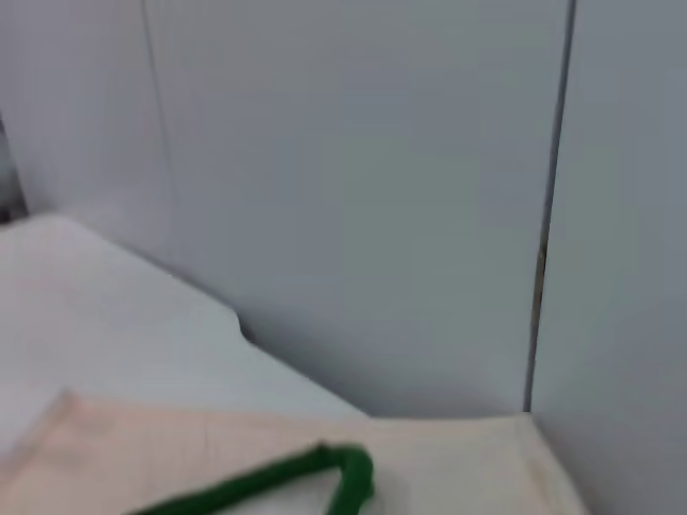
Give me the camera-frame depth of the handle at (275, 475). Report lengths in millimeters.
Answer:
407 mm
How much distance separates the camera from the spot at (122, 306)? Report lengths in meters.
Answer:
0.628 m
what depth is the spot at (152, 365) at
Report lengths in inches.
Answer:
21.2 in
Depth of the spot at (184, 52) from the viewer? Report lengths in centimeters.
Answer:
52.9 cm
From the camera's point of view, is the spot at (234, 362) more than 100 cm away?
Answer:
No
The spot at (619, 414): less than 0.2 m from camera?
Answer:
No
